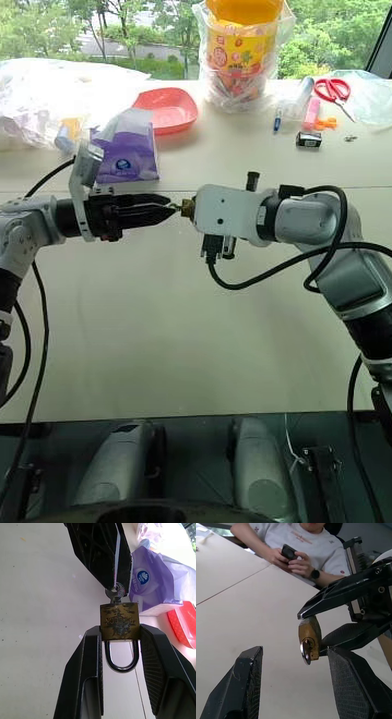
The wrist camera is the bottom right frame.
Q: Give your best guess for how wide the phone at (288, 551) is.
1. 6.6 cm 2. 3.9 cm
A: 1
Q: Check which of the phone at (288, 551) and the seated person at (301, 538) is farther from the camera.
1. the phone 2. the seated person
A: 2
